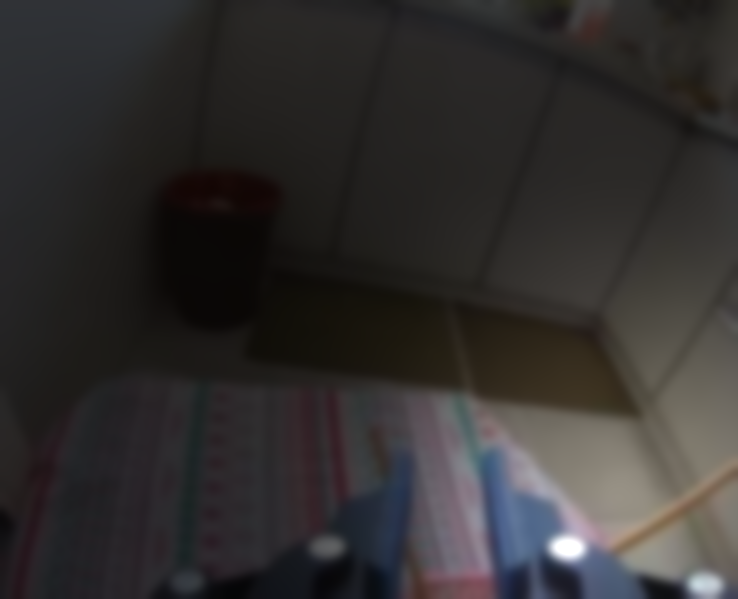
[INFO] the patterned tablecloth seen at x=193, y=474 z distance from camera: 39.4 cm.
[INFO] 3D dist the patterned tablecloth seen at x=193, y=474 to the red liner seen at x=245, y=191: 74.8 cm.
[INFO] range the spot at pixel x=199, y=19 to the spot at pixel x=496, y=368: 106.1 cm.
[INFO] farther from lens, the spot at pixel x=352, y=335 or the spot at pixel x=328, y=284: The spot at pixel x=328, y=284.
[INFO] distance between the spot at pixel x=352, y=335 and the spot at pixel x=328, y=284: 21.5 cm.
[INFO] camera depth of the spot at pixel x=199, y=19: 77.3 cm.
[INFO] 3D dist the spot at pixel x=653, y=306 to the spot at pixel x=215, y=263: 104.0 cm.
